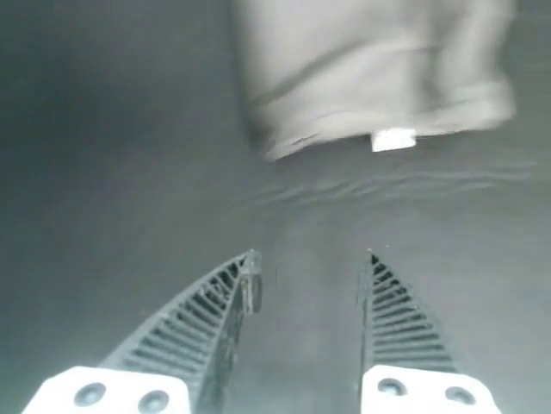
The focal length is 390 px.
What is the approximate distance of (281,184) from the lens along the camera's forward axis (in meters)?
0.290

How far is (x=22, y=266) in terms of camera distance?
0.284m

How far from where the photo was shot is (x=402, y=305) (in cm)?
10.1

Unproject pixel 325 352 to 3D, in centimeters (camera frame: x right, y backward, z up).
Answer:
(3.1, -29.3, -10.9)

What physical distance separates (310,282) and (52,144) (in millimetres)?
214

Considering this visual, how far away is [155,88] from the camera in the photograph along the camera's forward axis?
0.286m

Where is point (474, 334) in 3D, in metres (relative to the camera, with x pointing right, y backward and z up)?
(0.145, -0.297, -0.097)

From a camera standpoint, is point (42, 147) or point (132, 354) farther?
point (42, 147)

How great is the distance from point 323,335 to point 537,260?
0.572 feet

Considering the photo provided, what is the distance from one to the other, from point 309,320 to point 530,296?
0.171 metres

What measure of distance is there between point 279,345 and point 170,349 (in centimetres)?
21.7

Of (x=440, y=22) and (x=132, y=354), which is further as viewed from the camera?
(x=440, y=22)

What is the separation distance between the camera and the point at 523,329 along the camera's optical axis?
0.299 metres

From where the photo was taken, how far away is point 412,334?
3.58 inches

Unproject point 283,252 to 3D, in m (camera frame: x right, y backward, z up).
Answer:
(0.000, -0.291, -0.034)

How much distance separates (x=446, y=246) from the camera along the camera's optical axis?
295 millimetres

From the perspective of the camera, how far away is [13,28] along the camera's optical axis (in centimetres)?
28.1

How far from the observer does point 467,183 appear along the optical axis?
29.6 cm

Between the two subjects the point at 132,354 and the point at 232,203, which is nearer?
the point at 132,354

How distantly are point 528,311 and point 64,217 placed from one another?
355mm

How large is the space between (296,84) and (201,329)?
23.0 cm
